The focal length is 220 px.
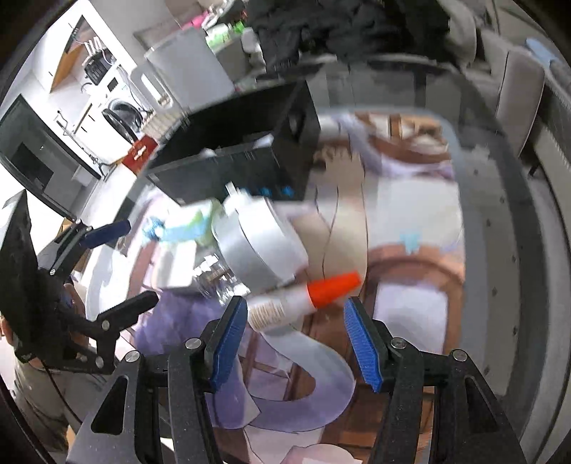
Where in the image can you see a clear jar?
(217, 278)

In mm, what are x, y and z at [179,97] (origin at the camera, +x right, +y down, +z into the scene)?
(-265, -342, 361)

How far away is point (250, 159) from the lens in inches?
6.35

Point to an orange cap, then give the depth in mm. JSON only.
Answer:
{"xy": [333, 288], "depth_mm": 144}

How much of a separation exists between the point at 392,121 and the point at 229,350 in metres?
0.28

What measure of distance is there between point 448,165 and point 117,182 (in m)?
2.50

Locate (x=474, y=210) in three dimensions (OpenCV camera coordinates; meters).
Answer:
(0.162, -0.034, 0.147)

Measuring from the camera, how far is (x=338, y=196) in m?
0.19

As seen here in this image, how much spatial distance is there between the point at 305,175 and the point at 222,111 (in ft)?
0.51

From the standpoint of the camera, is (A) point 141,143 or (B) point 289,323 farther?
(A) point 141,143

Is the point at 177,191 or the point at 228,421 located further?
the point at 177,191

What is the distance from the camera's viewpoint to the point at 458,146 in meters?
0.18

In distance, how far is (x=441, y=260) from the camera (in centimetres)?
14.1

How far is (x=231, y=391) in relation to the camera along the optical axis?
0.15 meters

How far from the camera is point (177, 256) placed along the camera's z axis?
0.19 metres

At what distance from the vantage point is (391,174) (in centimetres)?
18.6

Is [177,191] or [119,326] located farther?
[177,191]

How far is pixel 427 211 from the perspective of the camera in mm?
160

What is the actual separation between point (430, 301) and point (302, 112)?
0.20m
